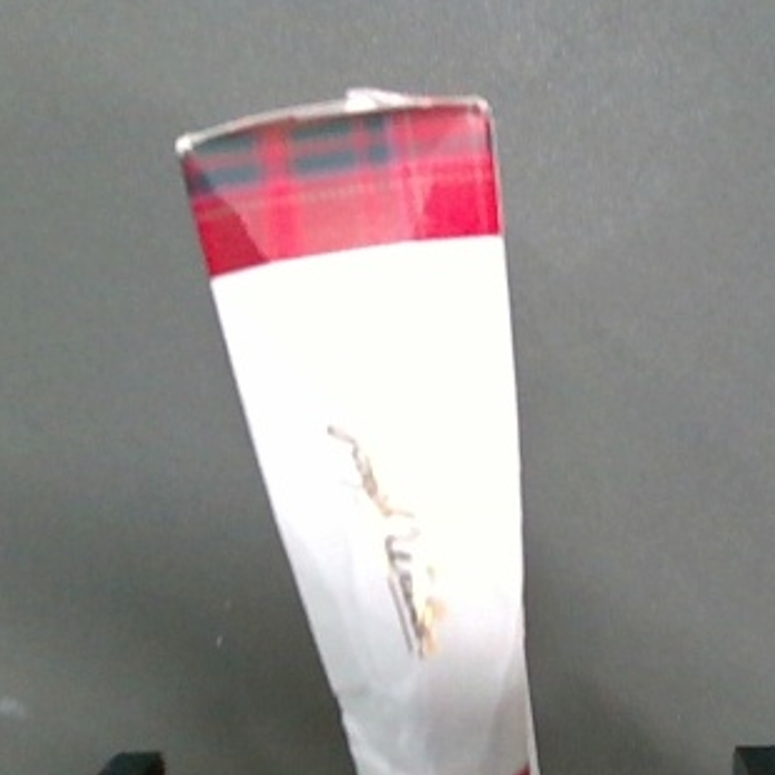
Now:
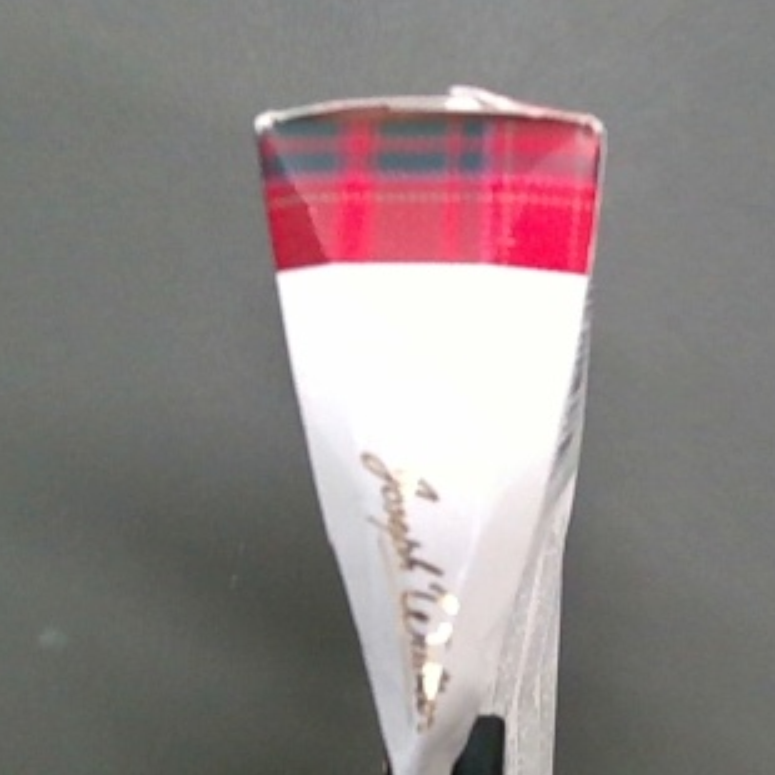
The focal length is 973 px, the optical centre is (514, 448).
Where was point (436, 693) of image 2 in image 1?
moved
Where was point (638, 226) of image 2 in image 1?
[676, 238]
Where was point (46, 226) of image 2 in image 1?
[16, 238]
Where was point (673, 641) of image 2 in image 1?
[719, 708]
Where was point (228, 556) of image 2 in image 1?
[214, 611]
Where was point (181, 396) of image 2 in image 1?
[163, 428]
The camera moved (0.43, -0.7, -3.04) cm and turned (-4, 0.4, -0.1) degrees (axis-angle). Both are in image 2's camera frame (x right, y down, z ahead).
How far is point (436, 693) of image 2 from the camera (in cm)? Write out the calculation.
Match in image 1: it moved, so can't triangulate
Depth by eye ≈ 12.1 cm
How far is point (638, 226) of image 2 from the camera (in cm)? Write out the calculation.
Match in image 1: (676, 238)
Lens distortion: small
Corrected for the turn = (676, 238) rotated by (4, -0.4, 0.1) degrees = (672, 166)
Shift in y = 166 - 226 = -60 px
Pixels from centre = 166 - 448 = -282 px
Depth = (focal length × move down - pixels from centre × move ahead) / shift = (973 × (-0.7) - (-282) × (-3.04)) / (-60) = (-681.1 - 857.28) / (-60) = -1538.38 / (-60) = 25.6 cm
